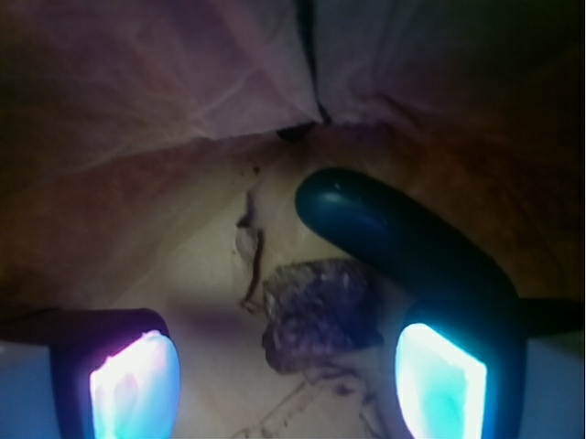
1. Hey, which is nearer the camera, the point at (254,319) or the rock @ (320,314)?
The rock @ (320,314)
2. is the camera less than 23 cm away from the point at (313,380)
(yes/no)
Yes
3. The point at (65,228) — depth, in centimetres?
10 cm
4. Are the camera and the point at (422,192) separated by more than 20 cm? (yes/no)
No
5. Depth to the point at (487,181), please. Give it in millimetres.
89 mm
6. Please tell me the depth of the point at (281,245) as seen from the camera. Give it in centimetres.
10 cm
